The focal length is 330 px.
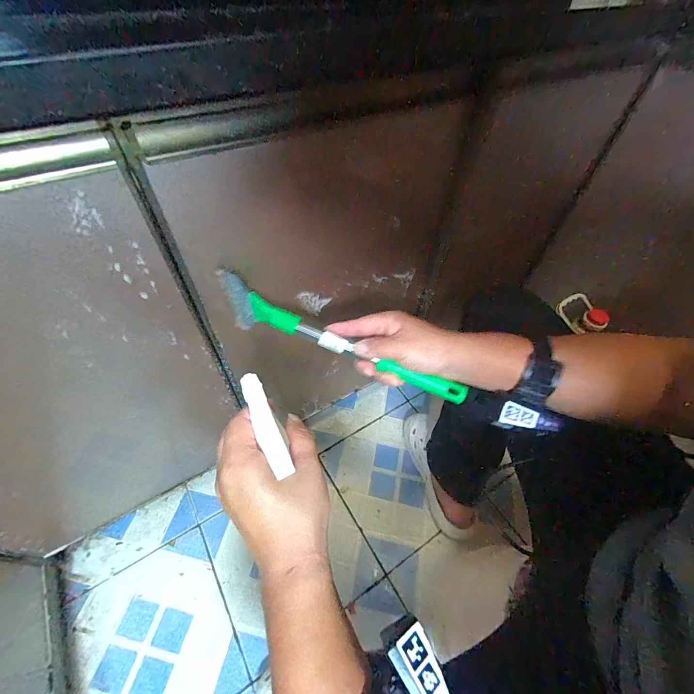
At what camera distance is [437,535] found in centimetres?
72.9

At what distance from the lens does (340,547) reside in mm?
715

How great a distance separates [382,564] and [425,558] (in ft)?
0.30

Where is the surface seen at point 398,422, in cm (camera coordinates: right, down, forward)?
(13.7, 20.2, 88.4)

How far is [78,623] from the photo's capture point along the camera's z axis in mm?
622

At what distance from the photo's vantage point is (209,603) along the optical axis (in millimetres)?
653

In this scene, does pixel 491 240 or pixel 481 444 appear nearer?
pixel 481 444

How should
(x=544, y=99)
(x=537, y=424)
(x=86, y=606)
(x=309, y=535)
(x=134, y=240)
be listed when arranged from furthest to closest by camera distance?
(x=86, y=606)
(x=544, y=99)
(x=537, y=424)
(x=134, y=240)
(x=309, y=535)

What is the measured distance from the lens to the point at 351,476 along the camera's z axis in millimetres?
805

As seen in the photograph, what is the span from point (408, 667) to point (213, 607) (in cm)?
60.8

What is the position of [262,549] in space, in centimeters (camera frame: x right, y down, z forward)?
(-6.0, 14.4, 23.7)

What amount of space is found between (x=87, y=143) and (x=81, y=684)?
84.3cm

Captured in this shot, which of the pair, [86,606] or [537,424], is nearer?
[537,424]

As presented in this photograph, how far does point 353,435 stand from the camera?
873 mm

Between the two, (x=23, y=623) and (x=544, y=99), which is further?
(x=23, y=623)

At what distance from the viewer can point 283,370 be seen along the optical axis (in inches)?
30.21

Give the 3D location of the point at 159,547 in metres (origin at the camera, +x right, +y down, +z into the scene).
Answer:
(-0.392, 0.419, 0.693)

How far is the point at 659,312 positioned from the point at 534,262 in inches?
9.48

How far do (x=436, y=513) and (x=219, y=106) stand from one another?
0.81 m

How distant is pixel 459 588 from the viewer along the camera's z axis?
0.66 metres

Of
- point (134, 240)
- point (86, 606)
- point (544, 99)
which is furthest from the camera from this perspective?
point (86, 606)

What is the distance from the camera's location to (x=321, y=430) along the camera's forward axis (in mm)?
877

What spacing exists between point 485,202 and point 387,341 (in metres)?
0.49
